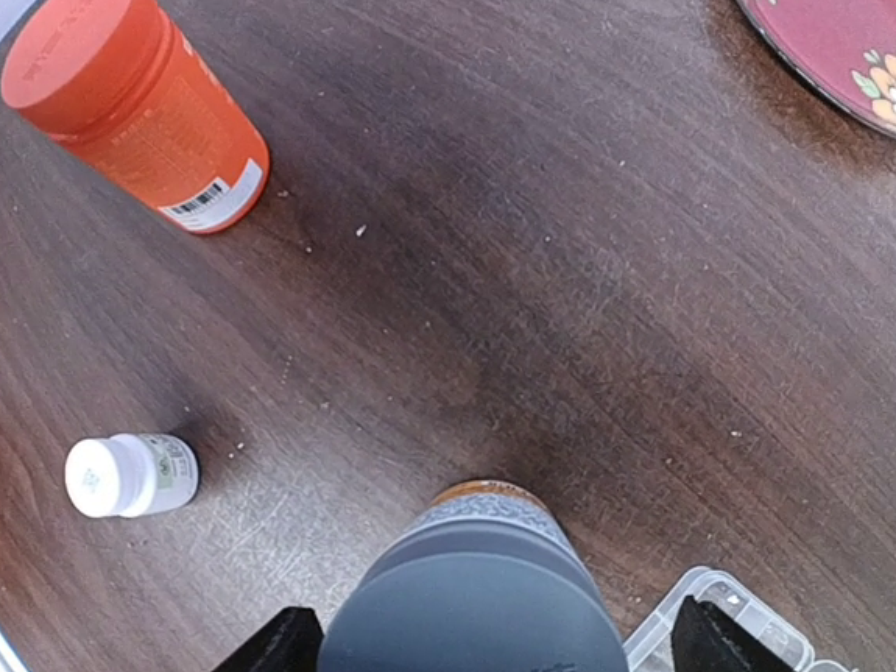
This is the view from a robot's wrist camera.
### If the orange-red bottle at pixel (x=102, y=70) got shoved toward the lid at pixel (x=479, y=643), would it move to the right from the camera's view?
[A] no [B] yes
[B]

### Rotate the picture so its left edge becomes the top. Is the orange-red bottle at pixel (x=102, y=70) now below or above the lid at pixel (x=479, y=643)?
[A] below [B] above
[B]

